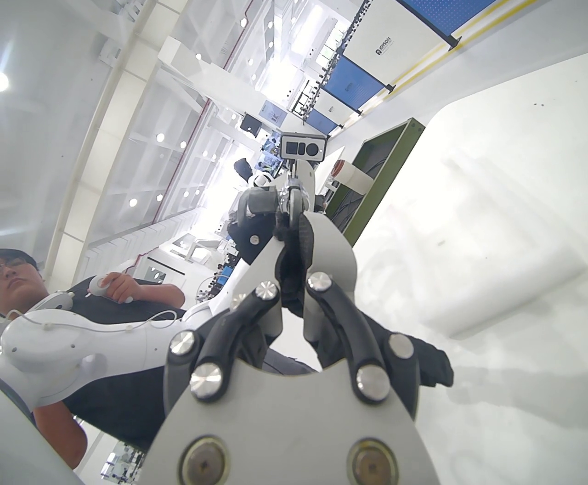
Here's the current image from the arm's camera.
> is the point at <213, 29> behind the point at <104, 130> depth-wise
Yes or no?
yes
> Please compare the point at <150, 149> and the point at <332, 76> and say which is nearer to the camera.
Of the point at <150, 149> and the point at <332, 76>, the one in front from the camera's view is the point at <332, 76>.
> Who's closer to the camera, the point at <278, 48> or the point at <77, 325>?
Measured from the camera, the closer of the point at <278, 48> and the point at <77, 325> is the point at <77, 325>.
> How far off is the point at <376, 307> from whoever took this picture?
The distance between the lens and the point at <376, 307> is 0.41 m.
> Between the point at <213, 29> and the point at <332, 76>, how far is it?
The distance from the point at <332, 76> to the point at <213, 29> is 3.37 m.
